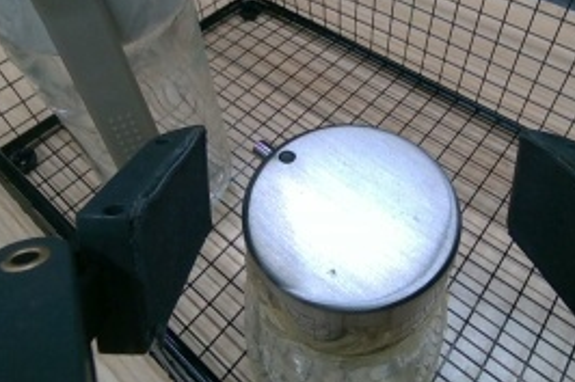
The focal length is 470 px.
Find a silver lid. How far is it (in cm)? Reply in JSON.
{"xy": [349, 206], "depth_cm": 10.8}
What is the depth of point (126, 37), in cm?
13.5
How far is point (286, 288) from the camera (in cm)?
9.6
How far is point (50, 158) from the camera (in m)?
0.261
